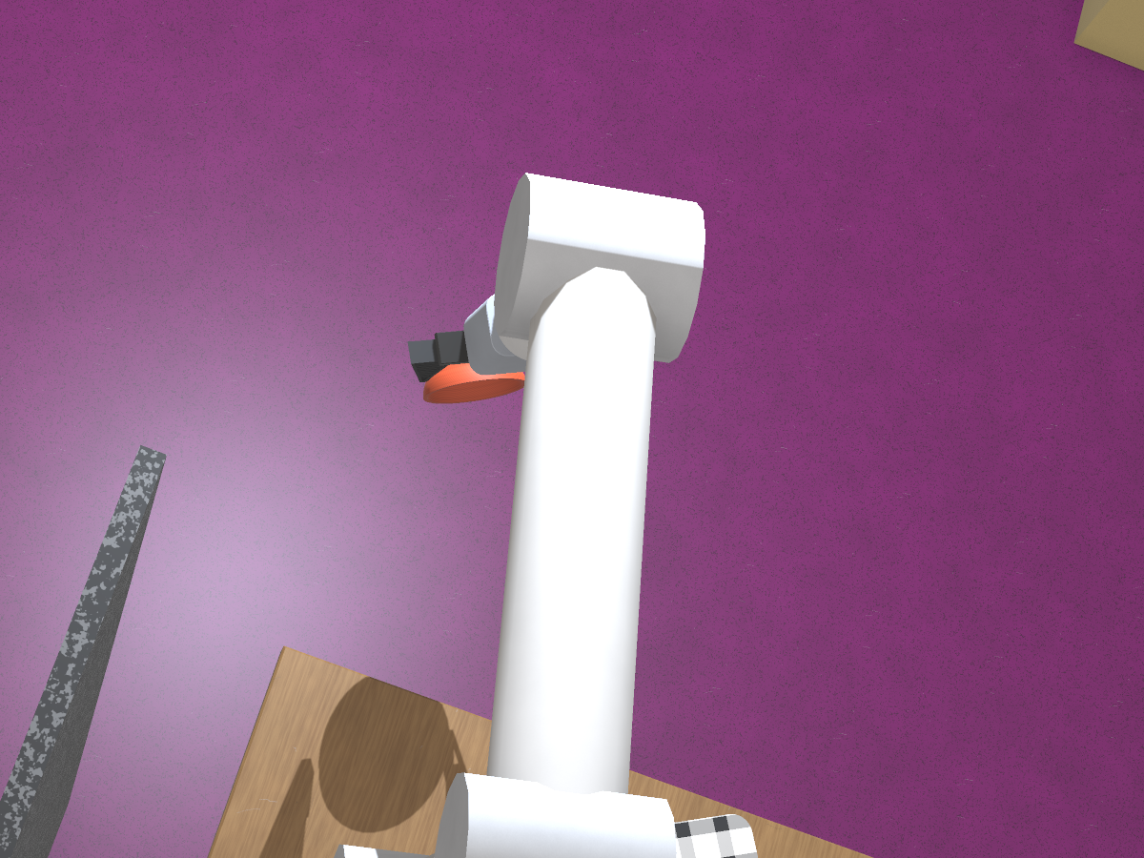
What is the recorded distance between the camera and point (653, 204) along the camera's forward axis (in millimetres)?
1803

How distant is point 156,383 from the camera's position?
313.9 centimetres

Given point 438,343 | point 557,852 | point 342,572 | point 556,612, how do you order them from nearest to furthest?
point 557,852 < point 556,612 < point 438,343 < point 342,572

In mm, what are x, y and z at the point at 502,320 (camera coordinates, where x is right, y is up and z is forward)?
(-46, 71, 1810)

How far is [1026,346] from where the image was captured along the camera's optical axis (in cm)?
342.5

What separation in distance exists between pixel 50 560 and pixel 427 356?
45.57 inches

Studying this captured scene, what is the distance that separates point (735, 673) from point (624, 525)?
1541 millimetres

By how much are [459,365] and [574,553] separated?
1.534 ft

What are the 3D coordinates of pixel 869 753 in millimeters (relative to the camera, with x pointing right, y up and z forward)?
(346, -377, 3182)

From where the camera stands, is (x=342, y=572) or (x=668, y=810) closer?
(x=668, y=810)

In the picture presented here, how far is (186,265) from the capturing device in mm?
3200

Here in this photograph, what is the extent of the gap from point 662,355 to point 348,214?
150.6 centimetres

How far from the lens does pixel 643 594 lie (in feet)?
10.454

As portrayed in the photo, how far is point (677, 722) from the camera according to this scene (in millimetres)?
3140

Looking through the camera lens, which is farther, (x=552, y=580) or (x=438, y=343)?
(x=438, y=343)

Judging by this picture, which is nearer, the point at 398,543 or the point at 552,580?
the point at 552,580

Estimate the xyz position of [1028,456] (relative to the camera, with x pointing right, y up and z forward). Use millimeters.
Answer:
(561, -33, 3370)

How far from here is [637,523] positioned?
1.676 meters

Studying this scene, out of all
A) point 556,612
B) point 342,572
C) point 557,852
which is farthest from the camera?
point 342,572

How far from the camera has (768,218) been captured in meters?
3.404

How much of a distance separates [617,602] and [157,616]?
150.1 cm

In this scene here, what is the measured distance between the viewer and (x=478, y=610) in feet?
10.276
